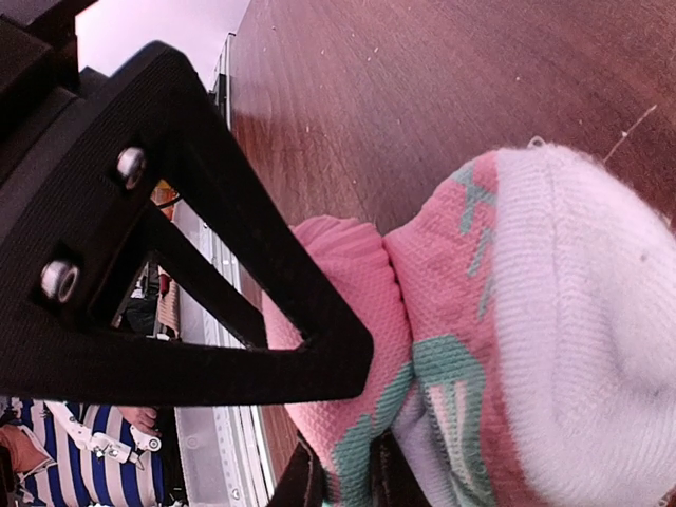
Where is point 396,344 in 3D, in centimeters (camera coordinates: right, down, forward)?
(1.2, 2.2, 8.1)

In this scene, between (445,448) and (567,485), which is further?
(445,448)

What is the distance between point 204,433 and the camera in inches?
14.62

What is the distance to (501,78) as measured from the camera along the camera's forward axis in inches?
3.37

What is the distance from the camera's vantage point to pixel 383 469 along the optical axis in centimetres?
6.5

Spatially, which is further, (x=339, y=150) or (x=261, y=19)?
(x=261, y=19)

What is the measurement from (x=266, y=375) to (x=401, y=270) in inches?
1.68

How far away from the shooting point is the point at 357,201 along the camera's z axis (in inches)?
5.59

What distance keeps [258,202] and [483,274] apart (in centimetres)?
4.8

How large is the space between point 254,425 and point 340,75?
22.9 cm

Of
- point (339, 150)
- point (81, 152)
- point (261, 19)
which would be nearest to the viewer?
point (81, 152)

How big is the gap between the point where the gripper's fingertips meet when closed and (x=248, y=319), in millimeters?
50

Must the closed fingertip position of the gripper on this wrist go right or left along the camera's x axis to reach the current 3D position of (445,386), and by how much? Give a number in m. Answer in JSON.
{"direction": "right", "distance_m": 0.021}

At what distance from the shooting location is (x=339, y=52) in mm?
165

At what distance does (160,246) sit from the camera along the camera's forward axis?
0.10 metres

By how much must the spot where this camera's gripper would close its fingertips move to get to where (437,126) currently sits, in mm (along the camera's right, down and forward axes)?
(28, -94, 14)

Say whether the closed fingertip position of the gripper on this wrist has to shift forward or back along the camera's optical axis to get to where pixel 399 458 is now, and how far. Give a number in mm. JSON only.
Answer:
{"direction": "back", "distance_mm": 25}

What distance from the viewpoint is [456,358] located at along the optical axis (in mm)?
73

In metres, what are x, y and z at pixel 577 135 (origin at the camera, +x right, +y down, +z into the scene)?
(0.054, -0.027, 0.068)

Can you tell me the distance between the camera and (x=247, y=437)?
0.24 meters

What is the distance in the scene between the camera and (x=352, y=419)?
0.241 feet

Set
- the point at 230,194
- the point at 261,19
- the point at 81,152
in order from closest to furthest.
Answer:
1. the point at 81,152
2. the point at 230,194
3. the point at 261,19

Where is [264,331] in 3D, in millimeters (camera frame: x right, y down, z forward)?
(-26, 26, 114)

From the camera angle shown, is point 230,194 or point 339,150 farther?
point 339,150

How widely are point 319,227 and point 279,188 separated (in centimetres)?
12.5

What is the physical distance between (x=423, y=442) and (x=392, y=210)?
76 mm

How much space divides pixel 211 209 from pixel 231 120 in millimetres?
337
